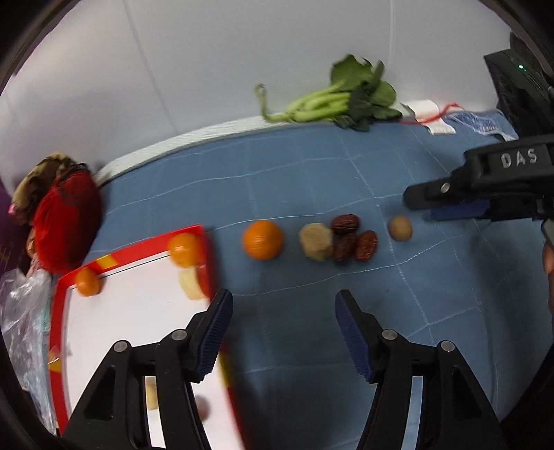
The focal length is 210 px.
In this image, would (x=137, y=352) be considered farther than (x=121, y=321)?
No

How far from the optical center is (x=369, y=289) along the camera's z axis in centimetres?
16.5

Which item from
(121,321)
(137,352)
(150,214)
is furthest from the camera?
(150,214)

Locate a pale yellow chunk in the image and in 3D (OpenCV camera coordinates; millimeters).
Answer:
[315, 241], at (28, 3, 178)

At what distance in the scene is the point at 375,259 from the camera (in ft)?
0.583

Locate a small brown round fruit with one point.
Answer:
[400, 228]

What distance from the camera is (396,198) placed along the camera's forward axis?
0.672ft

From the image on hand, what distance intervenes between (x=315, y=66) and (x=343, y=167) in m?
0.187

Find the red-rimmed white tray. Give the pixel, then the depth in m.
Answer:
[135, 249], 0.184 m

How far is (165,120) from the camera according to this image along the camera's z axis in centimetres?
29.0

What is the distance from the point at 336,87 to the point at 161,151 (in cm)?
30.3

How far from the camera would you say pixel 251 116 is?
0.316 m

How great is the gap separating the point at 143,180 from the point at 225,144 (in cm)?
13.9

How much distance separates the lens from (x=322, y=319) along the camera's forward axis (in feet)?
0.516

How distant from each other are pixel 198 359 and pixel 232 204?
17.9cm

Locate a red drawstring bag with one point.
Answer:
(64, 230)

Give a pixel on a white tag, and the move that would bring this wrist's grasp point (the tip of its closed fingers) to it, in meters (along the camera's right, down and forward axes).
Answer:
(429, 113), offset (0.268, -0.261, 0.135)

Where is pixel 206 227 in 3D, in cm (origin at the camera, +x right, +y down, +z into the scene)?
(-7.9, -1.1, 21.2)

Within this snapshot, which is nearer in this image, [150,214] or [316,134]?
[150,214]

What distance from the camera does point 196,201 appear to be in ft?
0.757

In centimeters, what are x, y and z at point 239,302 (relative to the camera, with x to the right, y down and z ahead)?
(-3.6, 5.5, 17.1)

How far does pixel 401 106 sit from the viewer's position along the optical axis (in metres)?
0.297
